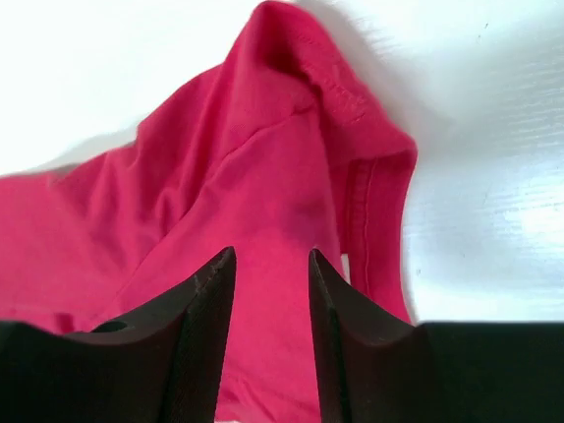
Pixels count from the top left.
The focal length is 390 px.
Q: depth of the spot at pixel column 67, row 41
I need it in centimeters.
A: The spot at pixel column 67, row 41 sits about 20.7 cm away.
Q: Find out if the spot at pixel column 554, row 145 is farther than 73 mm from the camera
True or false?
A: true
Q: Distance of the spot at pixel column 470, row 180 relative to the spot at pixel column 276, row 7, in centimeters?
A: Best guess: 10.8 cm.
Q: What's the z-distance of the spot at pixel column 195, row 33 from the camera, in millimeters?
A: 180 mm.
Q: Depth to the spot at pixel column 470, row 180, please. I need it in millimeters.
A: The camera is 165 mm from the spot at pixel column 470, row 180.
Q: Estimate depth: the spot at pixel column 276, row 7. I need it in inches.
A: 5.8 in from the camera.
